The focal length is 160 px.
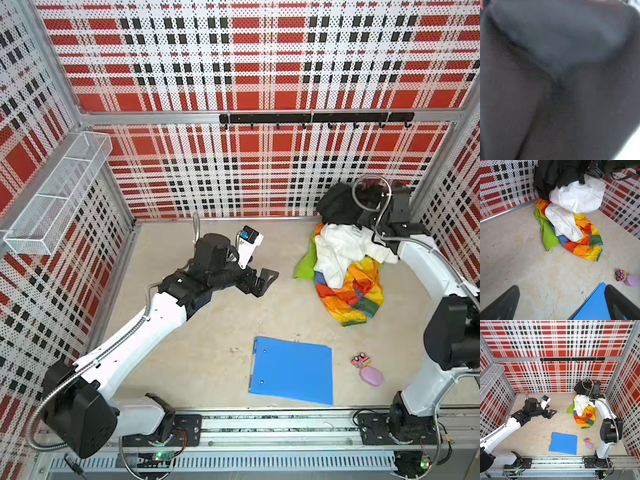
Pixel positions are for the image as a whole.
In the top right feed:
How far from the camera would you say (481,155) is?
2.36 inches

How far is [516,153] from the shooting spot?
0.219 ft

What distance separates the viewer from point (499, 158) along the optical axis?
0.06 metres

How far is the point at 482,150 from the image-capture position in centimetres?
6.1
